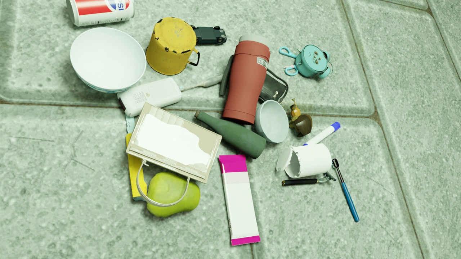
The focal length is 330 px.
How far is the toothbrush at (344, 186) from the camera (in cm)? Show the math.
Edge pixels: (333, 158), (357, 221)
True size across the view ≈ 17.4 cm
Size in pixels = √((357 - 333)² + (221 - 158)²) = 67 px
Depth = focal length · true size / size in pixels = 330 · 17.4 / 67 = 85.7 cm
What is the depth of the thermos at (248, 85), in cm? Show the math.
Edge pixels: (257, 35), (236, 121)
True size across the view ≈ 21.1 cm
Size in pixels = √((257 - 236)² + (121 - 35)²) = 89 px
Depth = focal length · true size / size in pixels = 330 · 21.1 / 89 = 78.2 cm
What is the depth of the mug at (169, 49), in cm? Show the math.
Edge pixels: (172, 17), (172, 75)
True size across the view ≈ 13.5 cm
Size in pixels = 75 - 17 = 58 px
Depth = focal length · true size / size in pixels = 330 · 13.5 / 58 = 76.8 cm
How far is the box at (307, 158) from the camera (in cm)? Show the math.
Edge pixels: (276, 165), (331, 158)
True size across the view ≈ 13.6 cm
Size in pixels = √((331 - 276)² + (165 - 158)²) = 55 px
Depth = focal length · true size / size in pixels = 330 · 13.6 / 55 = 81.6 cm
